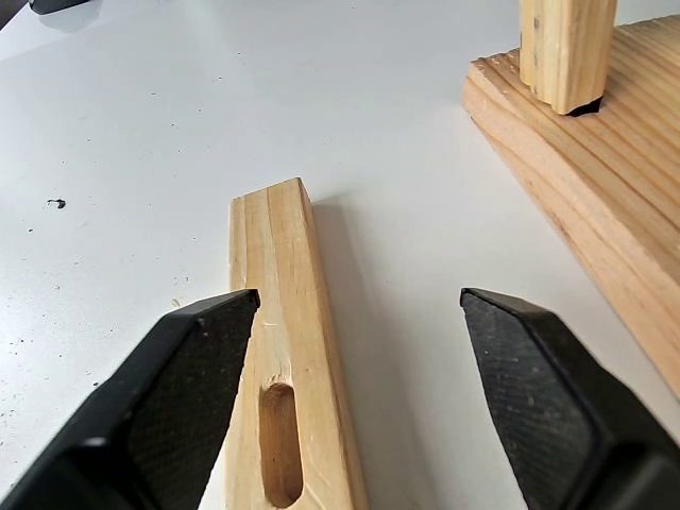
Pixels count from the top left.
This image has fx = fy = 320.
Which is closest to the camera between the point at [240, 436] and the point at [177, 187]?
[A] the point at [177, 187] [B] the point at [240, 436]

B

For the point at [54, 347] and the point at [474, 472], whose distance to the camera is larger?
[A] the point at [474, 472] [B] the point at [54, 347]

B

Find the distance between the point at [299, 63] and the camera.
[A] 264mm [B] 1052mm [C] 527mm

A

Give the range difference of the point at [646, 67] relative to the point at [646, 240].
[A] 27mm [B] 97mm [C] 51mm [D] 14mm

C

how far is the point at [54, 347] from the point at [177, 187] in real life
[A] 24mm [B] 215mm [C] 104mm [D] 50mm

C

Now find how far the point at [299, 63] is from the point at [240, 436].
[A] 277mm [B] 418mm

A

